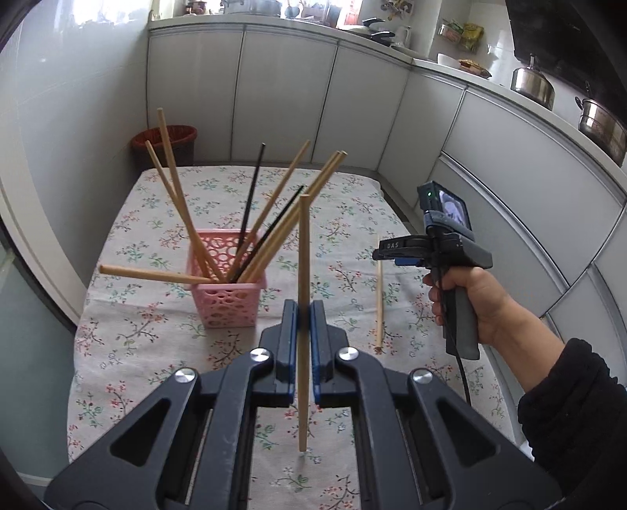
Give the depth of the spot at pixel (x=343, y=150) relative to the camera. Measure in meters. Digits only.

1.163

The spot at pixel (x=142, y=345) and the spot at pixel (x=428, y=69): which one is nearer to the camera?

spot at pixel (x=142, y=345)

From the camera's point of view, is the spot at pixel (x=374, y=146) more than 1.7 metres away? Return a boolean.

False

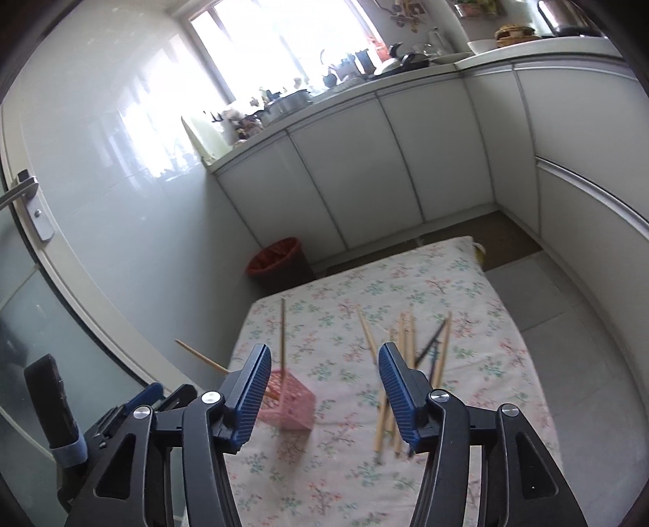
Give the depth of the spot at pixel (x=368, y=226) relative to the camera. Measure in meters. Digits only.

1.133

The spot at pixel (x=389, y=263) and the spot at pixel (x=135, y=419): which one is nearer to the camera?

spot at pixel (x=135, y=419)

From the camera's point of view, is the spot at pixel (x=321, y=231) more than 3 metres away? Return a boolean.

False

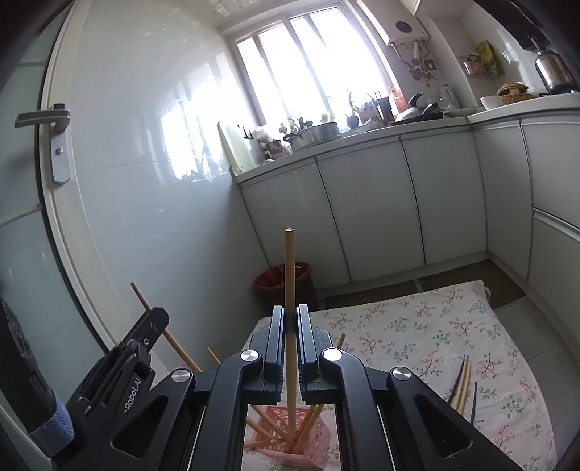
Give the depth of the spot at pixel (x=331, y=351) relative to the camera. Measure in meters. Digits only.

0.079

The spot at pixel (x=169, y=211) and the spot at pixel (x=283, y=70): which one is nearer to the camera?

spot at pixel (x=169, y=211)

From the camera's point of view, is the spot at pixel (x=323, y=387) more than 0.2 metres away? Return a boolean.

False

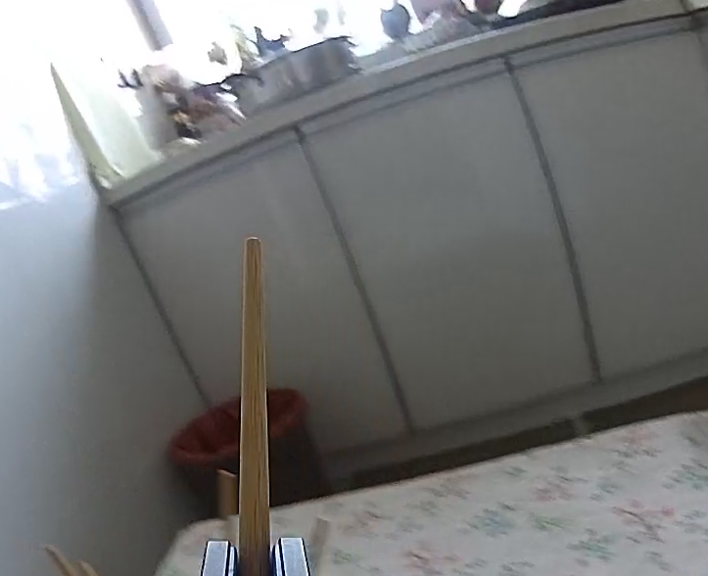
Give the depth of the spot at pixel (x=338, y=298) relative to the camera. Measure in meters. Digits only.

1.144

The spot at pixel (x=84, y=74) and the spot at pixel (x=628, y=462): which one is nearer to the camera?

spot at pixel (x=628, y=462)

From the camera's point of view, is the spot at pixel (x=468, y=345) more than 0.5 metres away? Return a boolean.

True

